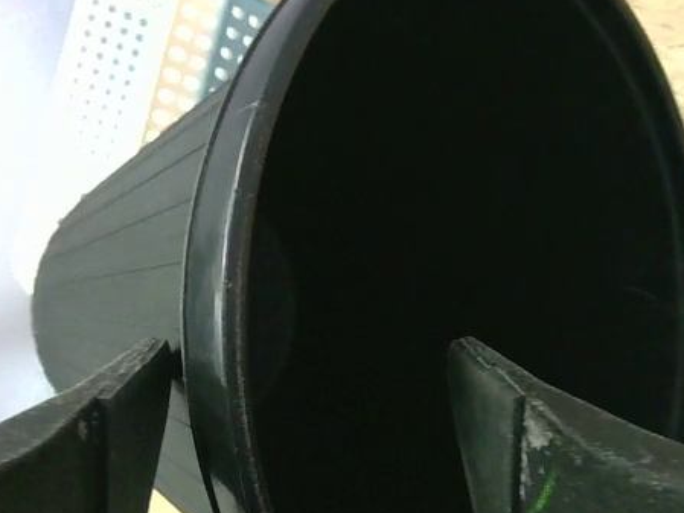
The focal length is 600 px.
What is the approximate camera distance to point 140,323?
0.579 ft

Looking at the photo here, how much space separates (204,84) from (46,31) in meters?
0.27

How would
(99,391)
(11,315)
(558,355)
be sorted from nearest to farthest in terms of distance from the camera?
(99,391)
(558,355)
(11,315)

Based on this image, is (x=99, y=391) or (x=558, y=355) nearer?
(x=99, y=391)

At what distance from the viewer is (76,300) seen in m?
0.25

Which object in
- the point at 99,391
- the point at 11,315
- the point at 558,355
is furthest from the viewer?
the point at 11,315

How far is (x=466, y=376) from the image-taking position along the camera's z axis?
134mm

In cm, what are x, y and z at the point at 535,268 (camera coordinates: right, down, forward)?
(7.4, 0.5, 23.3)

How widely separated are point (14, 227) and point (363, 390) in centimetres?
58.3

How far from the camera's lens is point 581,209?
23.5 cm

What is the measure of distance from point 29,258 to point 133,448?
53.0cm

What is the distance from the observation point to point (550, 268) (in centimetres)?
23.4

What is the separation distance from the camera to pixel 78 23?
54.7cm

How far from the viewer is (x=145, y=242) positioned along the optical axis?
0.18 meters

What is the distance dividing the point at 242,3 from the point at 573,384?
34.9 centimetres

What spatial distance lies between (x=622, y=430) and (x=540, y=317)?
14.5cm

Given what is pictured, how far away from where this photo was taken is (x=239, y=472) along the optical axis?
0.10 meters

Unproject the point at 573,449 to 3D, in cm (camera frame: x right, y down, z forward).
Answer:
(3.1, 2.6, 8.0)

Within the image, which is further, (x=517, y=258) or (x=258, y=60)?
(x=517, y=258)

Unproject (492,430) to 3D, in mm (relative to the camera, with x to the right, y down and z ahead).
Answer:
(29, 33, 114)

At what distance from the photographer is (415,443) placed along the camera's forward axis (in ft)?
0.70

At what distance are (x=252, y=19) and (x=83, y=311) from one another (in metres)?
0.28

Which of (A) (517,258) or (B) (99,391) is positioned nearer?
(B) (99,391)
